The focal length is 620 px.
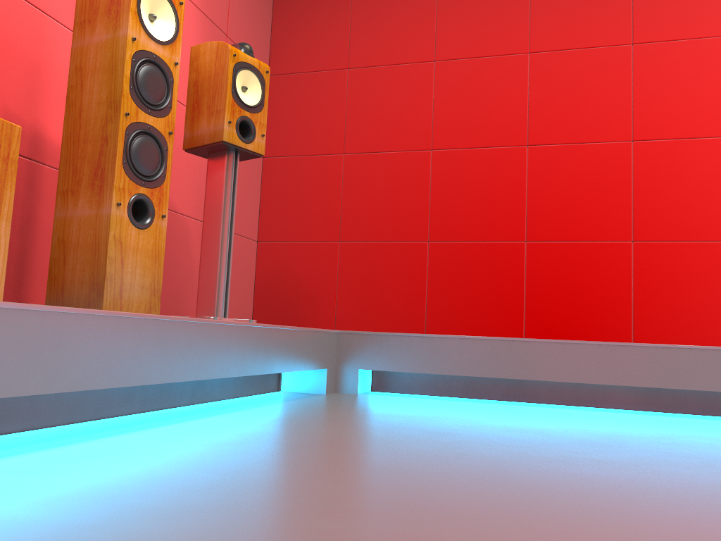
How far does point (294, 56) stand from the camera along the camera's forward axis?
368 cm

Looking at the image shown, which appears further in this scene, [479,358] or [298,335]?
[479,358]

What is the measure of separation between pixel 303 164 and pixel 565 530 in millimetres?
3017

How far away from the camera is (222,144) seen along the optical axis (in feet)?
7.31

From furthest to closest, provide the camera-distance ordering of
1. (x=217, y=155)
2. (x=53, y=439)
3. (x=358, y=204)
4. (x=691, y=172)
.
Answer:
(x=358, y=204)
(x=691, y=172)
(x=217, y=155)
(x=53, y=439)

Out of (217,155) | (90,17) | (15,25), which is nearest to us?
(90,17)

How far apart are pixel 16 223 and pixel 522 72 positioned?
249 centimetres

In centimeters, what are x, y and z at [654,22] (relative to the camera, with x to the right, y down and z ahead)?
(146, -123, 311)

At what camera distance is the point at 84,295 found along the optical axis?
5.46 ft

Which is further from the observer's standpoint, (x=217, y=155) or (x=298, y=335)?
(x=217, y=155)

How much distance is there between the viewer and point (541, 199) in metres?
3.16

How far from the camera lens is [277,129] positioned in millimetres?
3650

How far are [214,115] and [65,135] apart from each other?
1.94 ft

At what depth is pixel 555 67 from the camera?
3.22 metres

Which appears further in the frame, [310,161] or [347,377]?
[310,161]

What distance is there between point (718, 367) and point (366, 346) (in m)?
1.26

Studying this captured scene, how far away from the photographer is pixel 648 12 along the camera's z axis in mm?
3121

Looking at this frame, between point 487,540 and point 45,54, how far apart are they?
209 cm

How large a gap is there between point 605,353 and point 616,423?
0.37 metres

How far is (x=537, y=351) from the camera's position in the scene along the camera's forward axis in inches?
91.3

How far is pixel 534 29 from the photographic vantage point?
328 centimetres

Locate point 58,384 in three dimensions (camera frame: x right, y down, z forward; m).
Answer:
(-0.54, 0.20, 1.11)

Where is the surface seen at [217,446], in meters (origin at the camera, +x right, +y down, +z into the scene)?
(-0.28, 0.34, 1.21)
